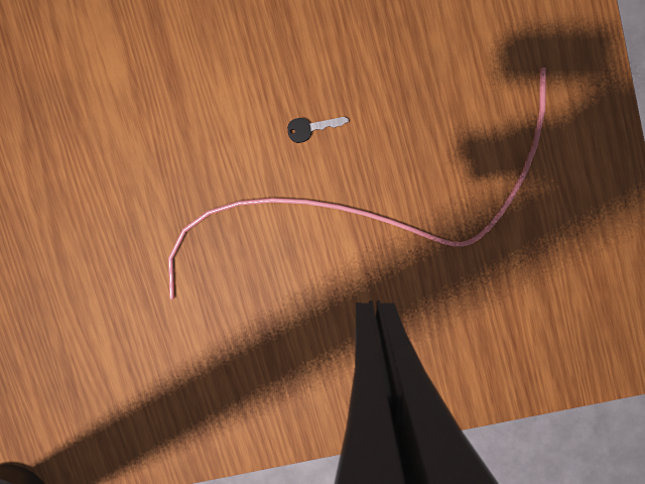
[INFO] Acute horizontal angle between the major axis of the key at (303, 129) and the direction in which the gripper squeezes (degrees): 10
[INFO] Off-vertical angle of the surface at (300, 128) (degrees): 90
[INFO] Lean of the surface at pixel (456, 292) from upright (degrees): 90
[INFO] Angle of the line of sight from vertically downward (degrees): 7
